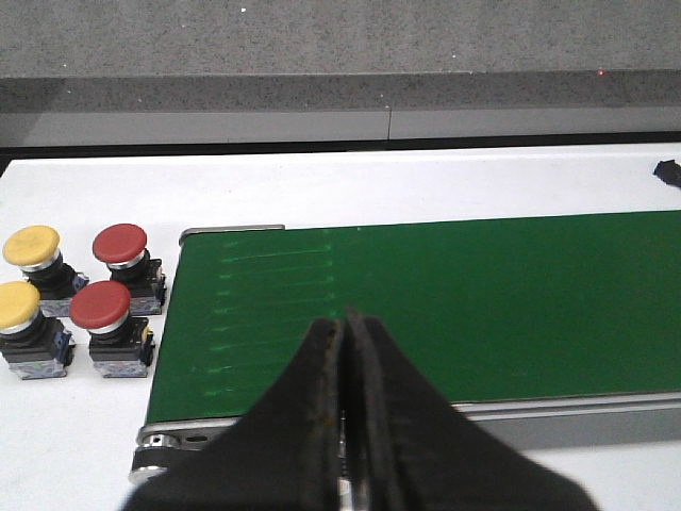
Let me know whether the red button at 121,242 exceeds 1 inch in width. yes
